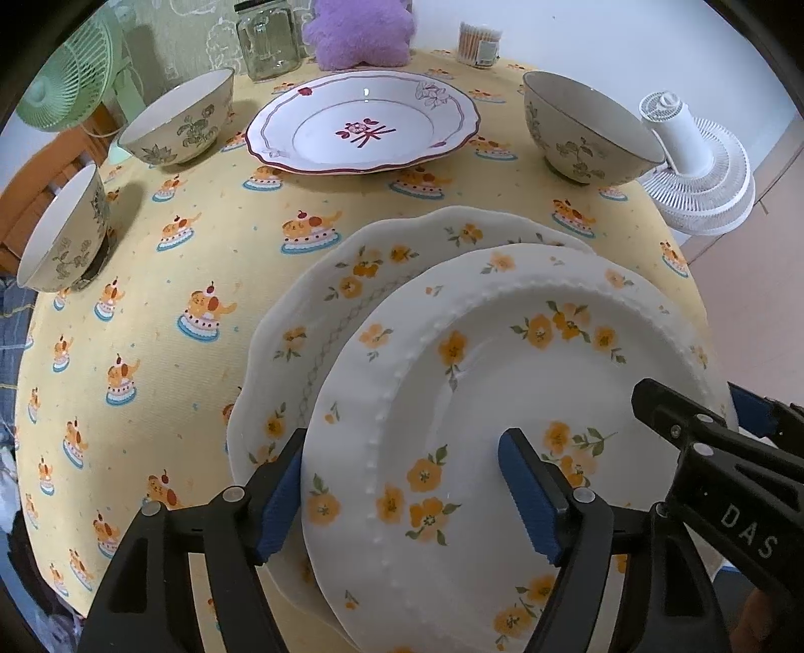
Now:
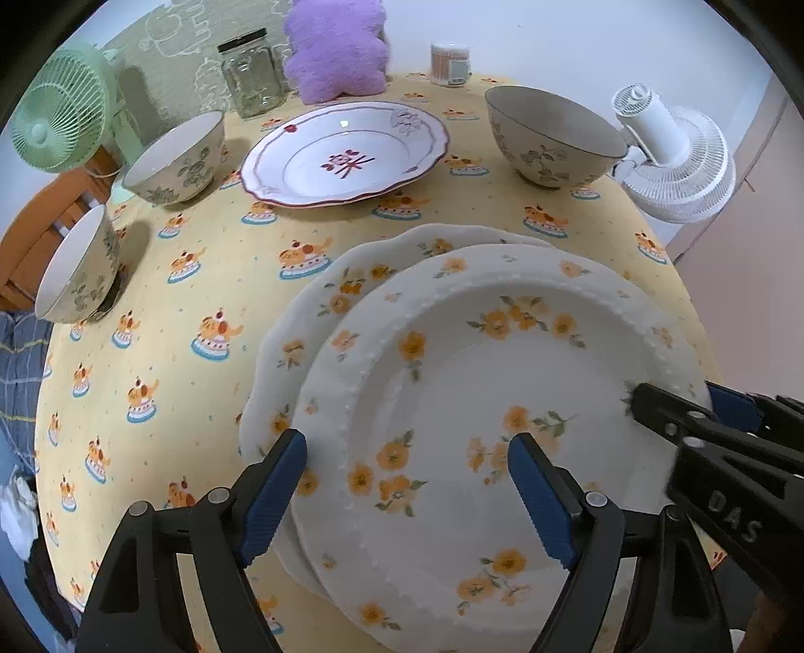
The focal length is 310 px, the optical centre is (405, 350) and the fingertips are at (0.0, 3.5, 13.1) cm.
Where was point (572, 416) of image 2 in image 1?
[610, 434]
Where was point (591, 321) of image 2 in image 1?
[633, 336]
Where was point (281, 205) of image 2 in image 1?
[289, 170]
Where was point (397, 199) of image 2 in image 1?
[419, 175]
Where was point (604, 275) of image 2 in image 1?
[645, 288]
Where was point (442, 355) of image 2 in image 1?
[482, 361]
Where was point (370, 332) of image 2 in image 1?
[407, 329]
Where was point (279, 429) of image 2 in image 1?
[273, 430]
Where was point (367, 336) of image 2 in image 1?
[404, 332]
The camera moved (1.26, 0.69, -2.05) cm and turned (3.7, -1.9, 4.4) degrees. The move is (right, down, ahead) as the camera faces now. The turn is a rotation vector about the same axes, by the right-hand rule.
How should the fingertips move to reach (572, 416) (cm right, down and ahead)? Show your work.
Match in image 1: (610, 434)
Lens distortion: too large to triangulate
Depth: about 13.7 cm
Right of the camera: about 8.4 cm
Down from the camera: about 3.3 cm
Offset = (right, down, depth) - fingertips = (8.4, 3.3, 13.7) - (0.0, 3.5, 13.1) = (8.4, -0.2, 0.6) cm
Would closing now pinch that exact spot? no
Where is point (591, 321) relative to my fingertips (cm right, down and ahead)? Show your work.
Match in image 1: (633, 336)
Lens distortion: too large to triangulate
Depth: about 13.7 cm
Right of the camera: about 9.5 cm
Down from the camera: about -1.5 cm
Offset = (right, down, depth) - fingertips = (9.5, -1.5, 13.7) - (0.0, 3.5, 13.1) = (9.5, -5.0, 0.6) cm
Would closing now pinch that exact spot? no
